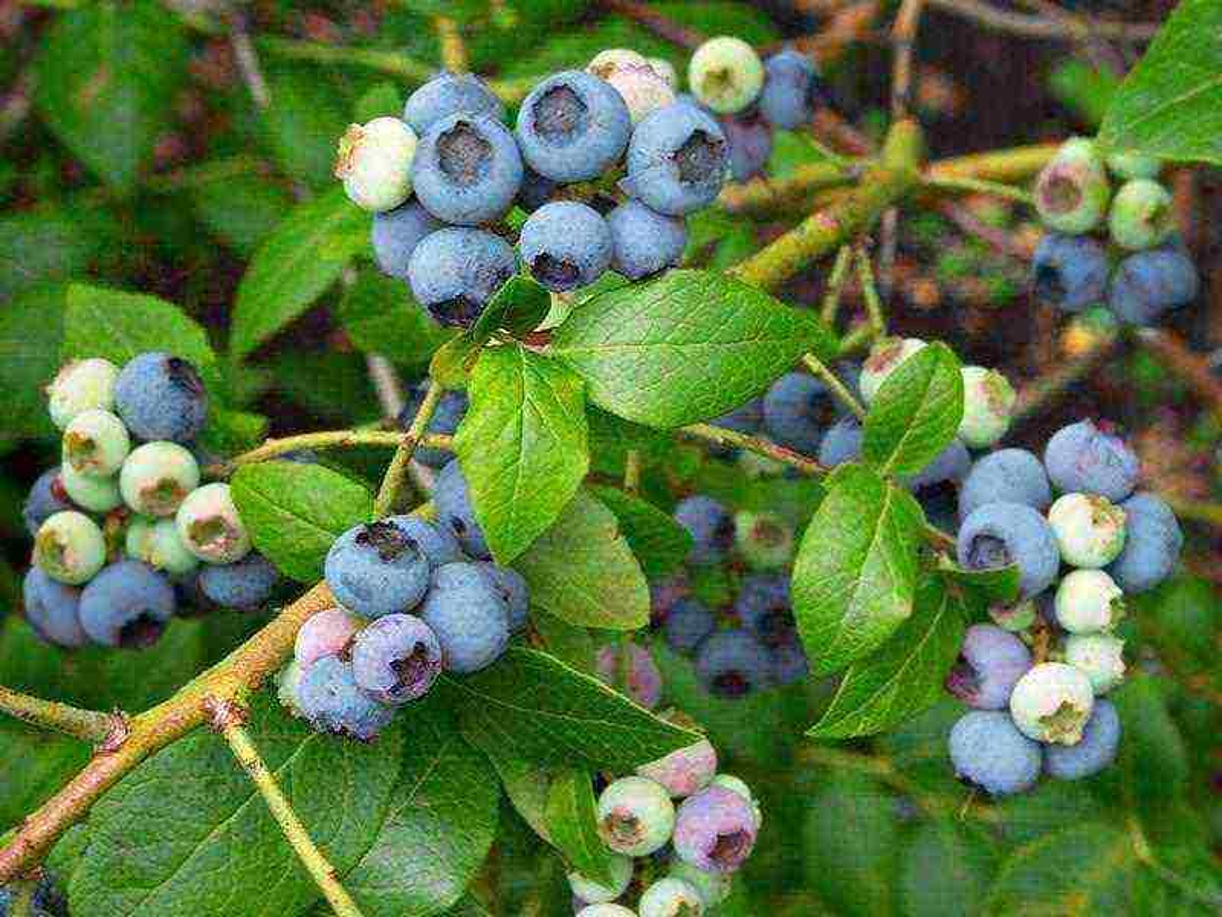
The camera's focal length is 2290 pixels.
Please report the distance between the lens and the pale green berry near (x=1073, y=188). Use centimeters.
about 38 cm
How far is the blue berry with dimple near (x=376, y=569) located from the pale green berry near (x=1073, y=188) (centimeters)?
about 16 cm
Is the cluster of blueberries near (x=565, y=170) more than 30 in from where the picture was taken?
no
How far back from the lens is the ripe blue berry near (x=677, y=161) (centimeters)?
about 29 cm
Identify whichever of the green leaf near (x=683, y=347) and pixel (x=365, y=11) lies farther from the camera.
pixel (x=365, y=11)
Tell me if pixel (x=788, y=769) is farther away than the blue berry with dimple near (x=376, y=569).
yes
